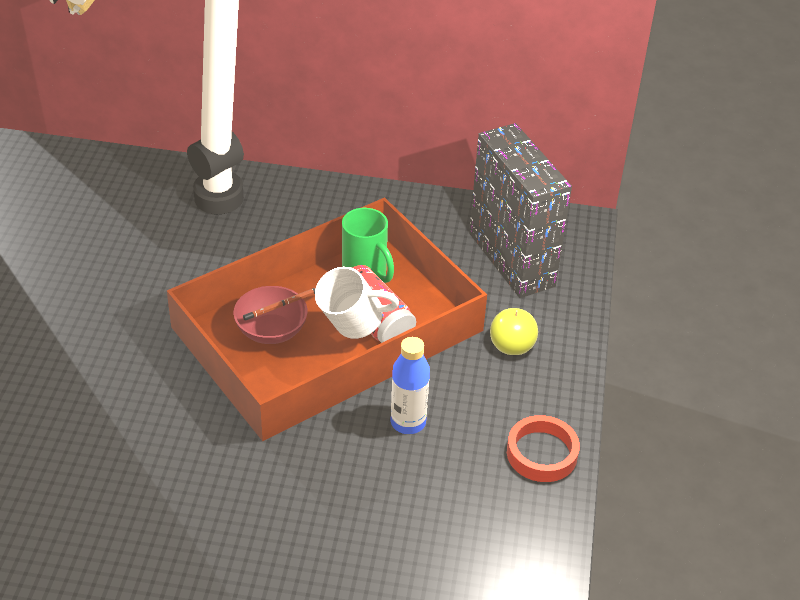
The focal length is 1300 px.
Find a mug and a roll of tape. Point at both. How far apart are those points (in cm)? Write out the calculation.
Mug: pixel (367, 242), depth ≈ 191.5 cm
Roll of tape: pixel (540, 469), depth ≈ 171.5 cm
Gap in the image plane ≈ 38.7 cm
Depth gap = 191.5 − 171.5 = 20.0 cm
Distance = √(gap in the image plane² + depth gap²) = √(38.7² + 20.0²) = 43.6 cm
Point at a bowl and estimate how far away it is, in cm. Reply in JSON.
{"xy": [273, 320], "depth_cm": 191.9}
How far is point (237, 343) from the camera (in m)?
1.889
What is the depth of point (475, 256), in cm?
204.5
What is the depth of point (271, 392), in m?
1.824
